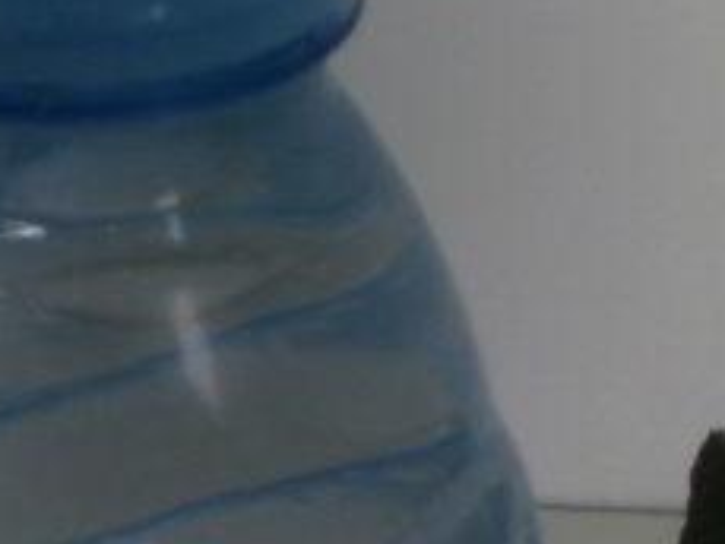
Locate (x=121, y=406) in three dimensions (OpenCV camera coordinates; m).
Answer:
(-0.042, 0.024, 0.250)

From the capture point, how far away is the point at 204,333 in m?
0.248

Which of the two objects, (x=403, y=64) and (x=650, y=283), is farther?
(x=650, y=283)

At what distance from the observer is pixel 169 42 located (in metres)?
0.217

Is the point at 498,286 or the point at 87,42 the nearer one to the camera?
the point at 87,42

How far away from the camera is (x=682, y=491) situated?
0.276 m

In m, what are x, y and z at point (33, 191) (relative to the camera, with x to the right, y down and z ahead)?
(-0.056, -0.013, 0.238)

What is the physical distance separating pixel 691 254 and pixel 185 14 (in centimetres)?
9.4

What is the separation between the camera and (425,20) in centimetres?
22.4

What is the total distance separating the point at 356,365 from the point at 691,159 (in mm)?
65

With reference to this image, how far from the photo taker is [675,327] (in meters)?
0.256

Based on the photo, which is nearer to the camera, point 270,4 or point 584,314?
point 270,4

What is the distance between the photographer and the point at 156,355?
9.81 inches

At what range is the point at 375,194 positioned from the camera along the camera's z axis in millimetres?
236

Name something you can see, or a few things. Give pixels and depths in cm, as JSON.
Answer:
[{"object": "bottle", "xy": [147, 346], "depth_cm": 24.9}]

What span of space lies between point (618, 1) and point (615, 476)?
9.4 centimetres

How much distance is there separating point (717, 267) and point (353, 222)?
0.061 meters

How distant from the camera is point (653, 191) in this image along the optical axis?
0.241 m
